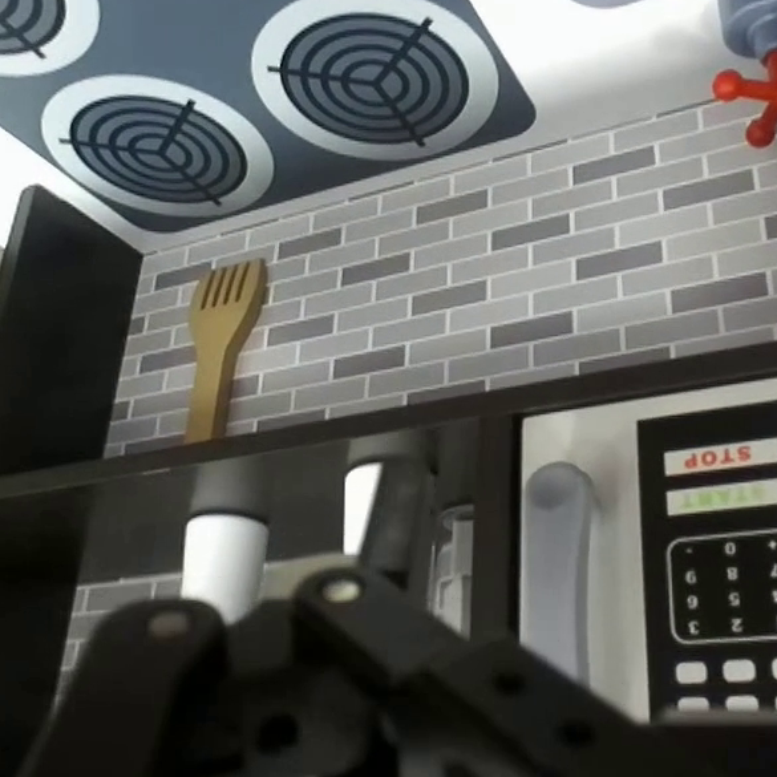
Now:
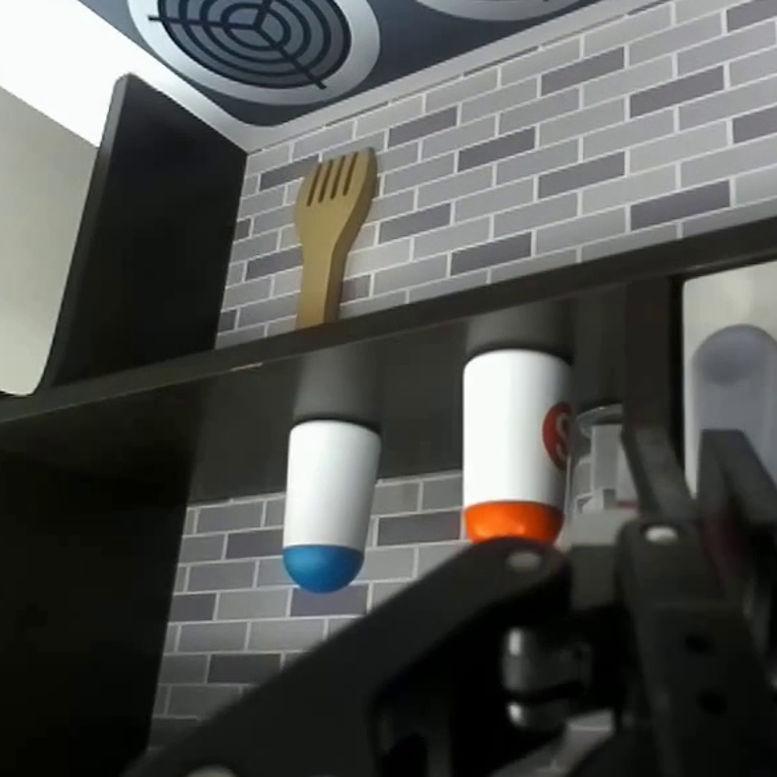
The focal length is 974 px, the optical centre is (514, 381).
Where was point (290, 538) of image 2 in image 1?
hidden
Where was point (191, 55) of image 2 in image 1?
[98, 172]
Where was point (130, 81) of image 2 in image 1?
[37, 191]
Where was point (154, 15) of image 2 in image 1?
[65, 138]
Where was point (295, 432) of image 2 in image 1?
[191, 523]
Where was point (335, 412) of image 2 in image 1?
[228, 507]
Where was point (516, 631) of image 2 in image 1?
on the gripper
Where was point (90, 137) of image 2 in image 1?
out of view
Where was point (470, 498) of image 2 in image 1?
hidden
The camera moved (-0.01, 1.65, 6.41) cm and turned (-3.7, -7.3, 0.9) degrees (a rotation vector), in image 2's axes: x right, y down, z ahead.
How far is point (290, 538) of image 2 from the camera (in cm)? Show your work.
In image 1: hidden, so can't triangulate
Depth ≈ 34.6 cm
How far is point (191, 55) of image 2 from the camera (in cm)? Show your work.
In image 1: (98, 172)
Lens distortion: small
Corrected for the turn = (98, 172) rotated by (3.7, 7.3, -0.9) degrees = (229, 122)
Shift in y = 122 − 55 = 67 px
Pixels from centre = 122 − 381 = -259 px
Depth = (focal length × move down − pixels from centre × move ahead) / shift = (974 × 1.65 − (-259) × 6.41) / 67 = (1607.1 − (-1660.19)) / 67 = 3267.29 / 67 = 48.8 cm
